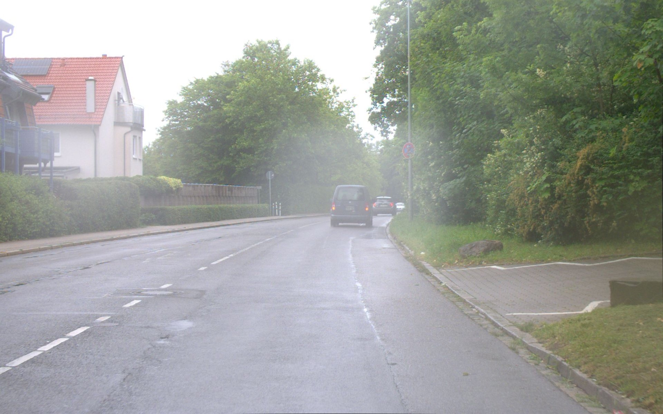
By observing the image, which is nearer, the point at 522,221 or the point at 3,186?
the point at 522,221

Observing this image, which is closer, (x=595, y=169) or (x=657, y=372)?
(x=657, y=372)

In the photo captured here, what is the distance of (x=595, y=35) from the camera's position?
22851 millimetres

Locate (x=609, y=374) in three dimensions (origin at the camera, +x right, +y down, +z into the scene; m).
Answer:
(2.15, 1.31, 9.09)

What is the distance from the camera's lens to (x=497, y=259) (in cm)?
2248

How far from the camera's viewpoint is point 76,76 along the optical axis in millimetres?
71136

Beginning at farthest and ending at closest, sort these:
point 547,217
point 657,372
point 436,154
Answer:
point 436,154 → point 547,217 → point 657,372

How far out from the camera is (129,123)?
71.2m

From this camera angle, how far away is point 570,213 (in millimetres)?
22775

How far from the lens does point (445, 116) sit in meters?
37.3

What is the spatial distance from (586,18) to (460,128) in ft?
52.2

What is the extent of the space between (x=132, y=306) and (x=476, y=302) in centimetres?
468

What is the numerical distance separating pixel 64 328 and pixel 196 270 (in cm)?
890

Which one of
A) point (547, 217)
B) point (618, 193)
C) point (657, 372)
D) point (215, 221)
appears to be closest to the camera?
point (657, 372)

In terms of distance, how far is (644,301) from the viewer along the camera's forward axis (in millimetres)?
12960

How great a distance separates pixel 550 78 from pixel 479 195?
5.30 metres

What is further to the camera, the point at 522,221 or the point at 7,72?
the point at 7,72

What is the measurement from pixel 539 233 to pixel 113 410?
1785cm

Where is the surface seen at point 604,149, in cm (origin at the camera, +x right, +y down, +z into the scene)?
(501, -96, 2156)

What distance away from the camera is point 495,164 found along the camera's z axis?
3154cm

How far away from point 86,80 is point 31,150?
23643 millimetres

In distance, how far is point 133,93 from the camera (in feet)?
240

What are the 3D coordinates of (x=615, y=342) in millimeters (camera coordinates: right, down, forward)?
(2454, 1194, 10153)
